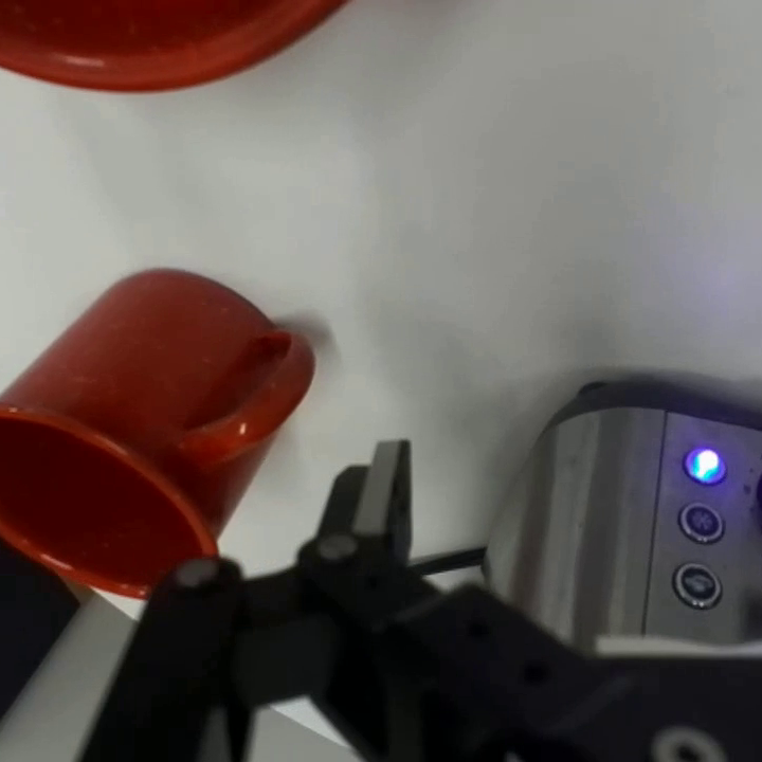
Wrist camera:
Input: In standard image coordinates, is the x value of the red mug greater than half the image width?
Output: no
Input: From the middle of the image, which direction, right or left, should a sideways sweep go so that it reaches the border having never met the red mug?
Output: right
